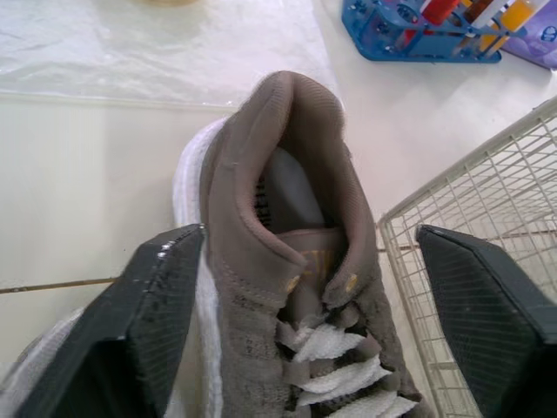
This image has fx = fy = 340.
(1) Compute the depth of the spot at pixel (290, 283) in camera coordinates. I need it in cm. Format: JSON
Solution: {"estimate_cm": 12.6}
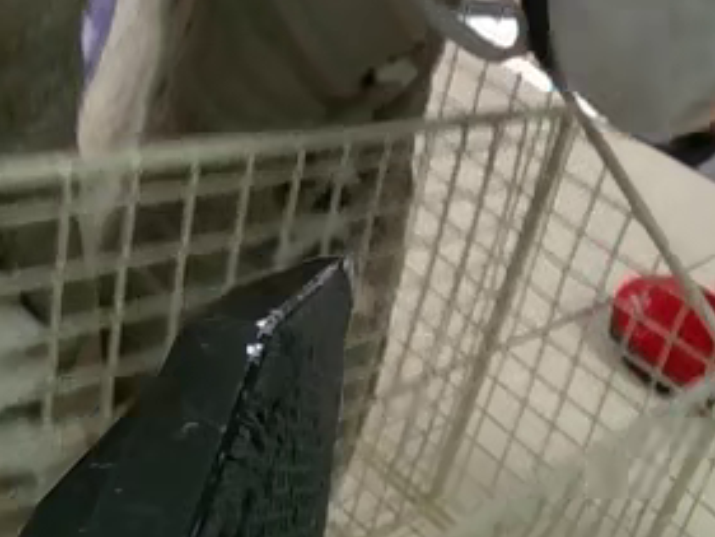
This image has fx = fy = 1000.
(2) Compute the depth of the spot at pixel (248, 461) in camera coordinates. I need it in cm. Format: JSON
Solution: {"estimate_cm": 7.2}
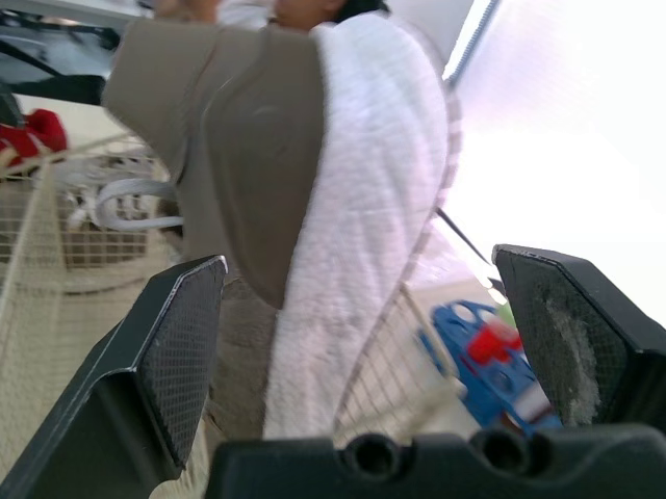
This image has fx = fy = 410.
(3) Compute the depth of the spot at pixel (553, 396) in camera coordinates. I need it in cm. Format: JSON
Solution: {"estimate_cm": 7.8}
